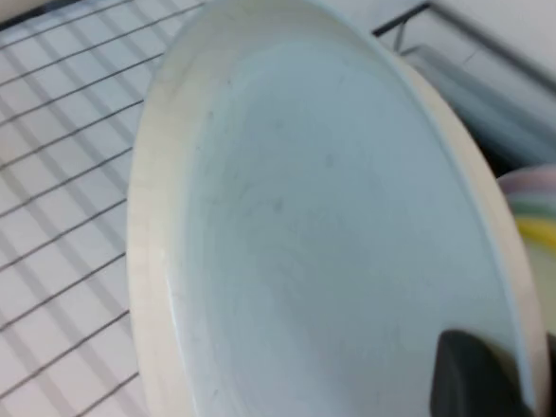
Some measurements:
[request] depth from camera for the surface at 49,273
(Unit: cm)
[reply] Around 52.7 cm.
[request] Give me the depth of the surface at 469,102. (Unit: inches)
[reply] Depth: 25.2 in.
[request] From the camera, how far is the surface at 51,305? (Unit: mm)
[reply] I'd estimate 510 mm.
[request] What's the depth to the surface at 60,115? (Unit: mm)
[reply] Approximately 632 mm.
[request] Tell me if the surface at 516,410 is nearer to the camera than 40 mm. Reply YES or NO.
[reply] NO
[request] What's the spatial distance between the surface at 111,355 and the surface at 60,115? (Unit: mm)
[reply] They're about 288 mm apart.
